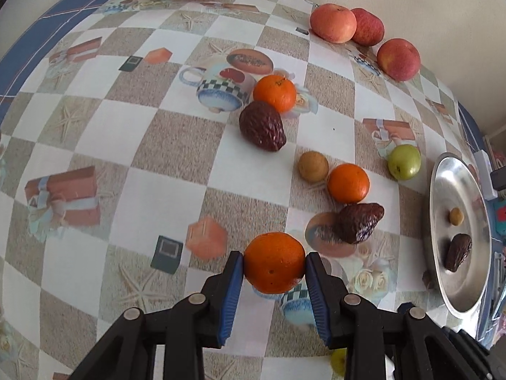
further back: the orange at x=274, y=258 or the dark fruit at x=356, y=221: the dark fruit
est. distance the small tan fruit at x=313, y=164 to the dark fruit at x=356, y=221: 6 cm
